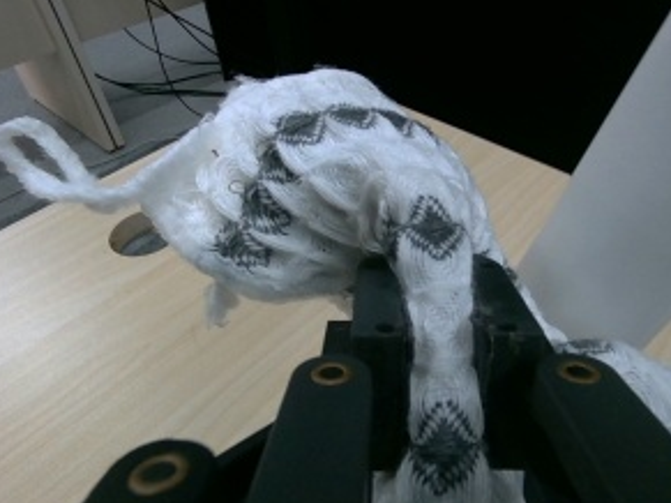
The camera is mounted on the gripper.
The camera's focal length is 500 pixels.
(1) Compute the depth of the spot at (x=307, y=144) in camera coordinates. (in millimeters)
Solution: Approx. 98 mm.
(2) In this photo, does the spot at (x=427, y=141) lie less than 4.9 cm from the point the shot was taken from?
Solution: No.
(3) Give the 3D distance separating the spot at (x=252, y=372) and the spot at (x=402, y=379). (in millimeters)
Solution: Approx. 215 mm.
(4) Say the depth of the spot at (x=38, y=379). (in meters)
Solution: Approx. 0.289 m.
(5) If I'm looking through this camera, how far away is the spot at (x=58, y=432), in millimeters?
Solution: Approx. 265 mm.
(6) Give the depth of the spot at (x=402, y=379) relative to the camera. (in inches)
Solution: Approx. 3.1 in.
